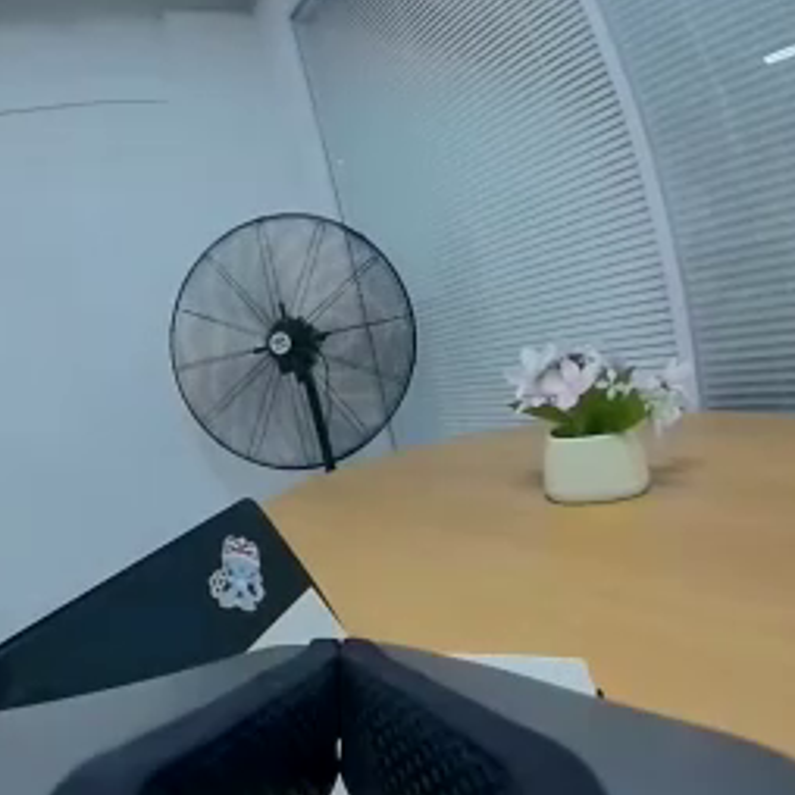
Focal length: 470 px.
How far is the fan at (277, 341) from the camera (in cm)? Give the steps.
True size ≈ 73.7 cm
Edge pixels: (173, 341), (414, 341)
Size in the image = 414 - 173 = 241 px
Distance from the camera = focal length · true size / size in the image = 470 · 73.7 / 241 = 143.7 cm
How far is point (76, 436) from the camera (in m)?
1.43
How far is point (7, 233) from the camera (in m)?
1.36
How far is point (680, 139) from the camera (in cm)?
70.6
